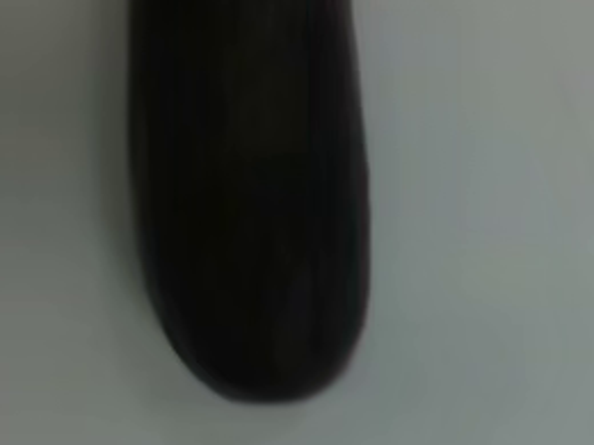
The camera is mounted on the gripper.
What's the z-distance of the spot at column 110, row 224 from the camera?
Answer: 275 millimetres
What's the camera depth reading for the spot at column 311, row 26?
Answer: 244 millimetres
If I'm looking through this camera, how far away is the spot at column 494, row 35?
Answer: 271 millimetres
In this picture, how far from the camera is the spot at column 387, row 106?
Answer: 272 millimetres
Tell me how far into the scene the spot at column 563, row 197 sits, measured from the camera.
Answer: 272 millimetres
What distance is the spot at column 471, row 3 from the camera at?
Answer: 270 millimetres
Need depth of the spot at column 400, row 414 from the camera.
Answer: 276 millimetres
